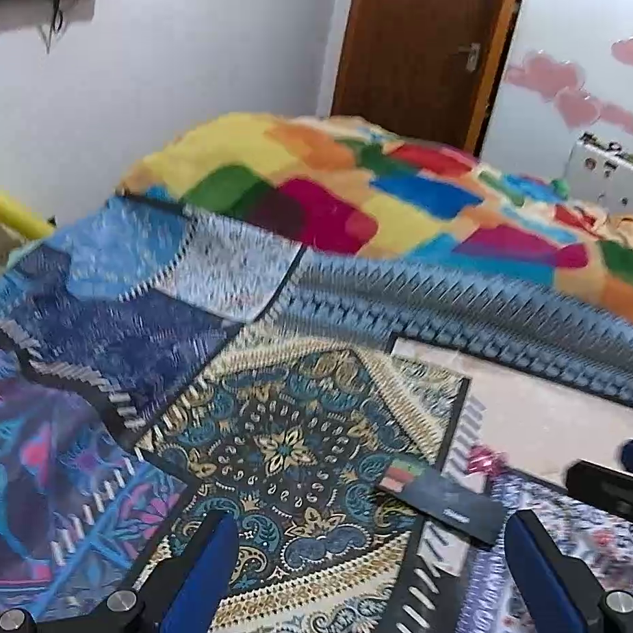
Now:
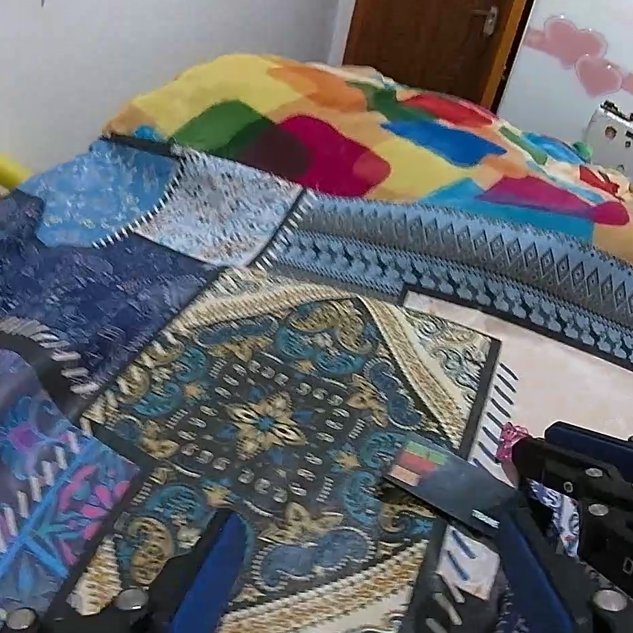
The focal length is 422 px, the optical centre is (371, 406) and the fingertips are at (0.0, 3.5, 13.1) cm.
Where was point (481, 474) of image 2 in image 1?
[451, 483]
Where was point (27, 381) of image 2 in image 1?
[88, 417]
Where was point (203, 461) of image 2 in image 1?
[238, 478]
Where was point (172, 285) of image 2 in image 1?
[200, 339]
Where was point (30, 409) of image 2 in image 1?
[92, 439]
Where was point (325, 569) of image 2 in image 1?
[334, 554]
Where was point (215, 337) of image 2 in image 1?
[240, 382]
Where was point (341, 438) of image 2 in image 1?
[343, 459]
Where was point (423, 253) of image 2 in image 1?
[408, 304]
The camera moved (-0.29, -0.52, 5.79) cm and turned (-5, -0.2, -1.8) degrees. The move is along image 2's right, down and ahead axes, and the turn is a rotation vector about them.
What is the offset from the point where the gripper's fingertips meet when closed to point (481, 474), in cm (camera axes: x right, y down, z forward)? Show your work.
Match in image 1: (451, 483)
Lens distortion: too large to triangulate
Depth by eye ≈ 18.0 cm
Right of the camera = (x - centre x) × depth / focal length = (481 - 371) × 18.0 / 422 = 4.7 cm
Down from the camera = (y - centre y) × depth / focal length = (474 - 406) × 18.0 / 422 = 2.9 cm
Offset = (right, down, depth) - fingertips = (4.7, 2.9, 18.0) - (0.0, 3.5, 13.1) = (4.7, -0.6, 4.9) cm
Between the fingers? no
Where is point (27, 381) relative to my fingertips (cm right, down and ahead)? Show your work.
Match in image 1: (88, 417)
Lens distortion: too large to triangulate
Depth by eye ≈ 14.9 cm
Right of the camera ≈ -16.3 cm
Down from the camera ≈ -1.2 cm
Offset = (right, down, depth) - fingertips = (-16.3, -1.2, 14.9) - (0.0, 3.5, 13.1) = (-16.3, -4.7, 1.8) cm
Between the fingers? no
